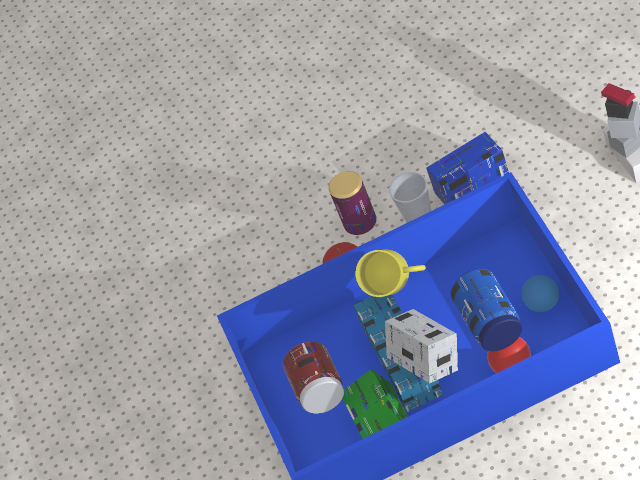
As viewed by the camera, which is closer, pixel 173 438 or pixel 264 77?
pixel 173 438

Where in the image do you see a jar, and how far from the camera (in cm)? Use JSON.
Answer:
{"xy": [486, 310], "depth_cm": 320.0}

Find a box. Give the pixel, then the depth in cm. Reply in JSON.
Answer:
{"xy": [421, 345], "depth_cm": 316.7}

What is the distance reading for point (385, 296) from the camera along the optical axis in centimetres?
338.5

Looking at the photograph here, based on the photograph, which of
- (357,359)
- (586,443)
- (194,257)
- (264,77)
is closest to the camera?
(586,443)

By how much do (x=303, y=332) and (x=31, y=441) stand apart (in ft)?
1.799

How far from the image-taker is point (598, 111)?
11.896 ft

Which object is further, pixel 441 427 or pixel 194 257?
pixel 194 257

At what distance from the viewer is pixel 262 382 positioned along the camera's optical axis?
343.5 cm

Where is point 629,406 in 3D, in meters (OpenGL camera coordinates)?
(0.529, -0.285, -3.199)

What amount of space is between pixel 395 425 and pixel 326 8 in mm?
1181

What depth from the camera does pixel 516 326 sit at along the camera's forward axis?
3207 millimetres

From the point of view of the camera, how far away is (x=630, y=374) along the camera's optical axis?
323.8 cm

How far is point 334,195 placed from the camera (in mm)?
3512

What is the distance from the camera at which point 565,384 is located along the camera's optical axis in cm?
324.3

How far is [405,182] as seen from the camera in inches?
139.73

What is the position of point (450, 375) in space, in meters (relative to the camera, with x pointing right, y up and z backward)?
(0.233, -0.241, -3.333)

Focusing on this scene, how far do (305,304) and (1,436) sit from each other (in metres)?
0.629

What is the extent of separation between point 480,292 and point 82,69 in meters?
1.268
